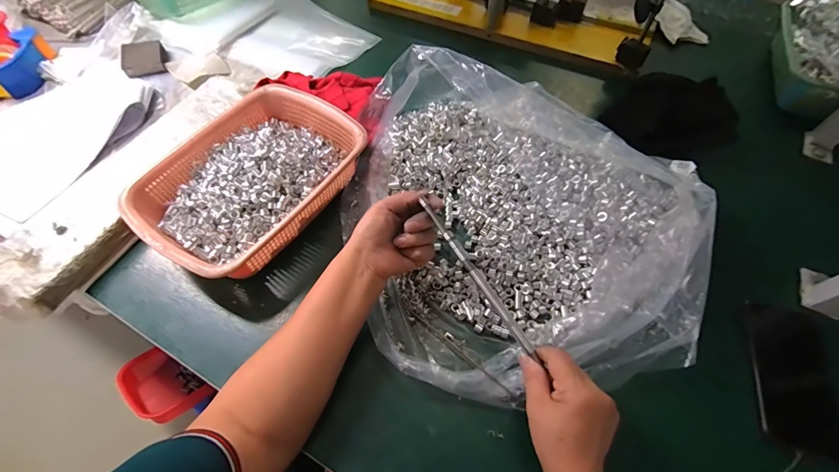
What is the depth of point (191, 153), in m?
0.486
